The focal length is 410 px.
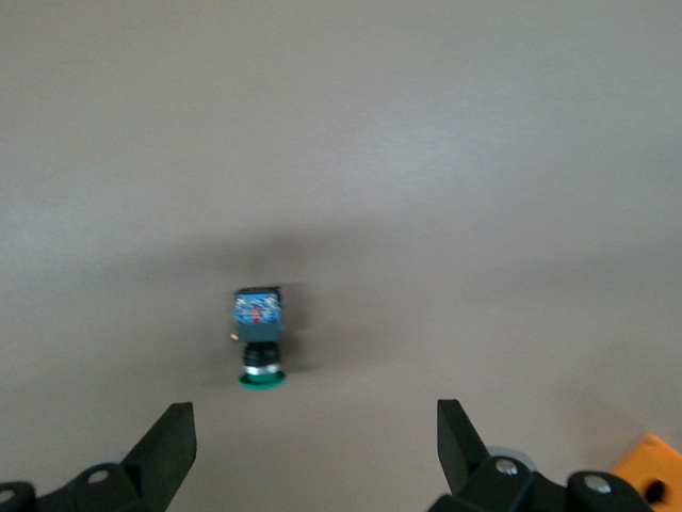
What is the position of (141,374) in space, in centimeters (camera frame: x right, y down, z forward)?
(-17.5, 10.1, 35.5)

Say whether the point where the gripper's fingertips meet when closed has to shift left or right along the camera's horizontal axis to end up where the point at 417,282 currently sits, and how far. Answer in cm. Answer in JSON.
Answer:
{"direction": "right", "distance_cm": 7.1}

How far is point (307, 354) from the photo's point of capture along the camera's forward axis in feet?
1.146

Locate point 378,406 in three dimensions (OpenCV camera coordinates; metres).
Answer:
(0.030, 0.128, 0.353)

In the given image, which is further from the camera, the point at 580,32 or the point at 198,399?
the point at 198,399

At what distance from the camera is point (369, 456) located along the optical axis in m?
0.359

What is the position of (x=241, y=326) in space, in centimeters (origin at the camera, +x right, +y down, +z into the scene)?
(-7.9, 5.4, 32.1)

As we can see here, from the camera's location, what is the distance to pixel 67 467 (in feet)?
1.203

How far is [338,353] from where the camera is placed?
348 millimetres

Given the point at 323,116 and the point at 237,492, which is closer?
the point at 323,116

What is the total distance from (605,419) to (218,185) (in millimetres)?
381

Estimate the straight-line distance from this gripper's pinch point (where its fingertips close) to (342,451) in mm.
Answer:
225

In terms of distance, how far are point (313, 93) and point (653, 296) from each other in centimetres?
32.0

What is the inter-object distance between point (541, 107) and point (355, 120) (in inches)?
5.69

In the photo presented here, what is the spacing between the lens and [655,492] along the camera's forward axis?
1.049 ft

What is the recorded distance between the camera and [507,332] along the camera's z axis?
0.342m

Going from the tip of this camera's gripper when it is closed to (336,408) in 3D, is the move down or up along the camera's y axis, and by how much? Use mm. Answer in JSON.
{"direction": "down", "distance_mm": 70}

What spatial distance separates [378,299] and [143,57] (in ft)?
0.874

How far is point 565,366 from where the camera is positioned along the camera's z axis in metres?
0.345

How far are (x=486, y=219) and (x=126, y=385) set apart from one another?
1.102 ft

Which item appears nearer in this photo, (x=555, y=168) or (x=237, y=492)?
(x=555, y=168)

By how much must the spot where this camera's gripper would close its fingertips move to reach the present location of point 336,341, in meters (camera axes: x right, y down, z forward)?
(0.005, 0.011, 0.183)

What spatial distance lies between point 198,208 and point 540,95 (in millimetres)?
283

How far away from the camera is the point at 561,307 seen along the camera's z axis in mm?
338

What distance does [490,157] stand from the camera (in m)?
0.323
